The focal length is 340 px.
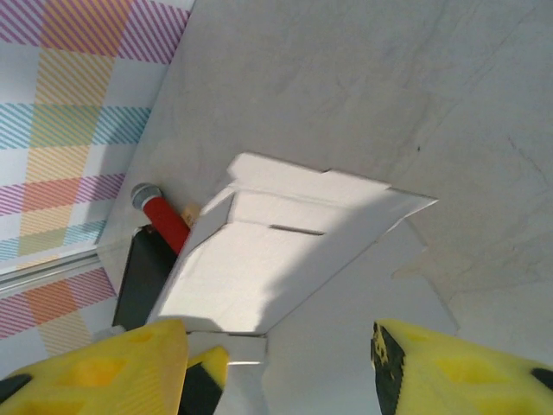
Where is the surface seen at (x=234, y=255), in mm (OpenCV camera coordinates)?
(-26, 32, 236)

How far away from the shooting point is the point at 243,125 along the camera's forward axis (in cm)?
42.9

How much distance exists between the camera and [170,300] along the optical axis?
0.27 m

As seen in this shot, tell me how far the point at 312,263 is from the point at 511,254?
6.19 inches

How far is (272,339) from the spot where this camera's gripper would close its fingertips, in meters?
0.28

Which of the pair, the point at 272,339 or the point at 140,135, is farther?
the point at 140,135

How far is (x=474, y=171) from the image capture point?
27.0 centimetres

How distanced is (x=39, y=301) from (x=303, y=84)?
792 mm

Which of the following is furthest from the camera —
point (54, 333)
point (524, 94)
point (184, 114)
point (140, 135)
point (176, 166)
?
point (54, 333)

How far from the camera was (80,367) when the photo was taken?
0.234 feet

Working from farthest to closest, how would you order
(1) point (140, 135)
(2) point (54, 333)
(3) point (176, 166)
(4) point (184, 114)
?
(2) point (54, 333) → (1) point (140, 135) → (3) point (176, 166) → (4) point (184, 114)

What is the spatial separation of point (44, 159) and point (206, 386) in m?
0.45

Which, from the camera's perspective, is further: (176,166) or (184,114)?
(176,166)

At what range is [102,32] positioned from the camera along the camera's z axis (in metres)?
0.41

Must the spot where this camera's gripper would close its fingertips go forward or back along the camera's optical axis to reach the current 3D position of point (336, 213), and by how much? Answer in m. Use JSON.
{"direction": "forward", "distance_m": 0.116}

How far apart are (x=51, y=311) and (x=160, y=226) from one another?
468mm

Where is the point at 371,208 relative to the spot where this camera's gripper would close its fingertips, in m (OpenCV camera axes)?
(0.060, -0.035, 0.118)

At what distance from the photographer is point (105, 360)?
0.07 m

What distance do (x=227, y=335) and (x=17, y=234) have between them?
55.5 cm

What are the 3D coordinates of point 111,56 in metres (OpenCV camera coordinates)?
(-0.214, -0.201, 0.445)

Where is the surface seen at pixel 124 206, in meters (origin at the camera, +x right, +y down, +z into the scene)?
(-0.305, -0.005, 0.699)

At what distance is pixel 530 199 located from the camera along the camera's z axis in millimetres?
249

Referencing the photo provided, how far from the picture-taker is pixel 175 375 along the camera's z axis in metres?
0.09

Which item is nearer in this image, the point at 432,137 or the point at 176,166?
the point at 432,137

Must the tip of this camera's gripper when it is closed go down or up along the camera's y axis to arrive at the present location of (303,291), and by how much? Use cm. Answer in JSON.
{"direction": "down", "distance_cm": 3.9}

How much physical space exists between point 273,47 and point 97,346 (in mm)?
366

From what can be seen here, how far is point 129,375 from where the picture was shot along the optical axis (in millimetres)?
64
